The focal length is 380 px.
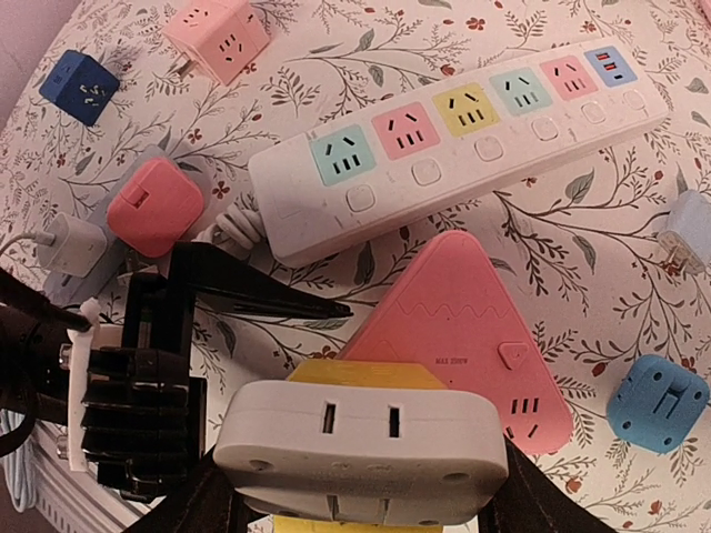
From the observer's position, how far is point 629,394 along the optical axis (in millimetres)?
176

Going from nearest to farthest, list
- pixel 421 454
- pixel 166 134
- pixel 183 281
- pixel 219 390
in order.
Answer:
pixel 421 454, pixel 183 281, pixel 219 390, pixel 166 134

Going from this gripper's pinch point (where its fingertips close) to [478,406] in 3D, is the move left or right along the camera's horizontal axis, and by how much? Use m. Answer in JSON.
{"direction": "right", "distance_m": 0.024}

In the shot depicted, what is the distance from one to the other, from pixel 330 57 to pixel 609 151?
229 mm

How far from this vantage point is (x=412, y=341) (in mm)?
161

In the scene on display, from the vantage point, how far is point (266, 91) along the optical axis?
28.1 cm

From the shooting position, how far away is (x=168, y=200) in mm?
242

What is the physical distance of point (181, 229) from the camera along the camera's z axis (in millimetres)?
257

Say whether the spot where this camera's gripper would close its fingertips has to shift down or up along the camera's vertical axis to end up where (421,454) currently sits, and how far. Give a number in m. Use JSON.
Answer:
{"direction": "up", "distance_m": 0.017}

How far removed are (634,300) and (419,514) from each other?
215 mm

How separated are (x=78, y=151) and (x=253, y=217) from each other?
262mm

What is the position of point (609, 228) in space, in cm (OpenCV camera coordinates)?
(17.1, -2.4, 21.7)

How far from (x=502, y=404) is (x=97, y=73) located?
17.25 inches

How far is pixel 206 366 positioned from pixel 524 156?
25.3cm

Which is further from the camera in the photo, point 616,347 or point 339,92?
point 339,92

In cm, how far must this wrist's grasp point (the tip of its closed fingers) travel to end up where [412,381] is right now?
3.8

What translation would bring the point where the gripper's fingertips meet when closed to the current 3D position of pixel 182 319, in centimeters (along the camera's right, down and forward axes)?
(-7.2, -3.0, 4.8)

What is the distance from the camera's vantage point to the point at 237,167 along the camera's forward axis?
272mm

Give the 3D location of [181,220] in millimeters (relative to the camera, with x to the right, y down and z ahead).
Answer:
(-128, -32, 255)

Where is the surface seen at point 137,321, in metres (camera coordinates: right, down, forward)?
(-0.091, 0.024, 0.138)

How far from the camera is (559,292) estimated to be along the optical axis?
0.217 metres

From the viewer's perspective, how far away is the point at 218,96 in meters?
0.290

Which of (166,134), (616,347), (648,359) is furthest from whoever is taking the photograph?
(166,134)

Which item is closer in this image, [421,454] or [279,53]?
[421,454]

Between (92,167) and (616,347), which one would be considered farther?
(92,167)

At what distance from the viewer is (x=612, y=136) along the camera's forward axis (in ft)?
0.662
